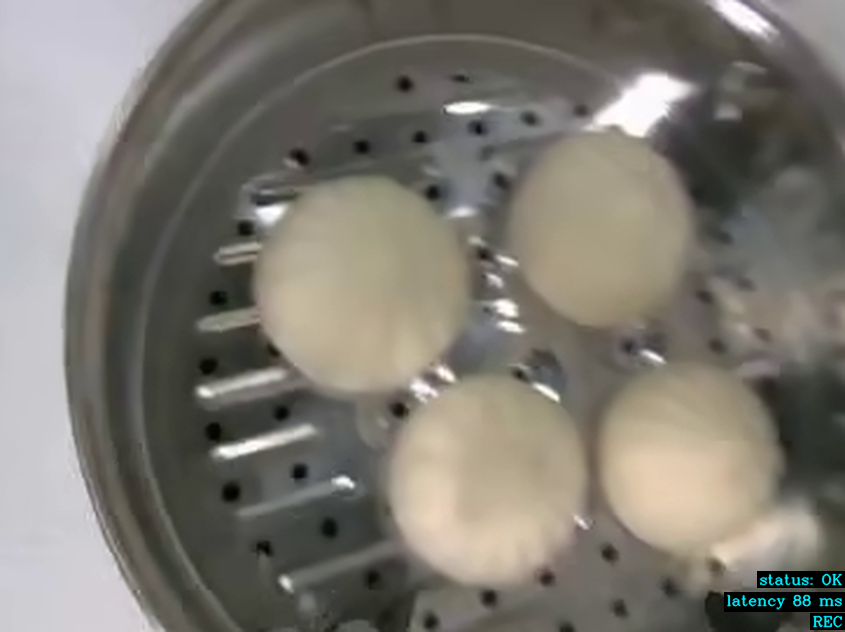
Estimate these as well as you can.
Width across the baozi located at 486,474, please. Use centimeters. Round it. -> 7 cm
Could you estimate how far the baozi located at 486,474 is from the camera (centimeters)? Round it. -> 26 cm
